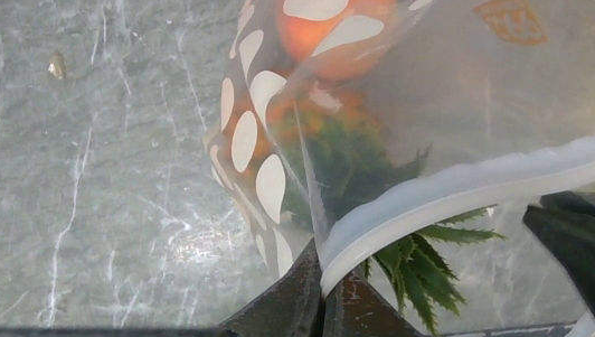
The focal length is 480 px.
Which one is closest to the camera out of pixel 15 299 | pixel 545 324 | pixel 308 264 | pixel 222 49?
pixel 308 264

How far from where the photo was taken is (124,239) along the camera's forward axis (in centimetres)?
40.5

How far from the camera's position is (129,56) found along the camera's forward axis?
0.371 m

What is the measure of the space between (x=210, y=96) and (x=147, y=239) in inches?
5.03

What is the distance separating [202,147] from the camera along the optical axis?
0.382m

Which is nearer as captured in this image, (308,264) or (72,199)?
(308,264)

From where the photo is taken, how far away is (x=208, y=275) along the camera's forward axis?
406 mm

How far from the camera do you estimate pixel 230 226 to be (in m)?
0.394

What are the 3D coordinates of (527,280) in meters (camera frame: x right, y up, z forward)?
(0.193, -0.094, 0.382)

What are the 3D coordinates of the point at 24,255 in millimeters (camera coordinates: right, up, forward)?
(-221, -72, 416)

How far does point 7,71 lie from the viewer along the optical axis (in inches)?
15.05

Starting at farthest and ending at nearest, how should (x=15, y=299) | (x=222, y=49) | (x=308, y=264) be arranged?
(x=15, y=299), (x=222, y=49), (x=308, y=264)

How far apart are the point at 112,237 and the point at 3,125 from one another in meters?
0.115

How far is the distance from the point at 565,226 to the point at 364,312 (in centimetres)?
13.4

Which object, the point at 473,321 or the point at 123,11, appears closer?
the point at 123,11

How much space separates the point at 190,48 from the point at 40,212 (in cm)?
18.0

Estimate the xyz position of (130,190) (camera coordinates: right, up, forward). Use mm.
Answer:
(-130, -18, 395)

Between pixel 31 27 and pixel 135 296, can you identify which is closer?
pixel 31 27

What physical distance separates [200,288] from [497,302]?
0.820 feet

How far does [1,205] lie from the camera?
40.8 cm

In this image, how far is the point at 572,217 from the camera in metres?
0.180

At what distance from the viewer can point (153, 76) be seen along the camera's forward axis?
1.224 ft

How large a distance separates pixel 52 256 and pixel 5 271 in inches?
1.68
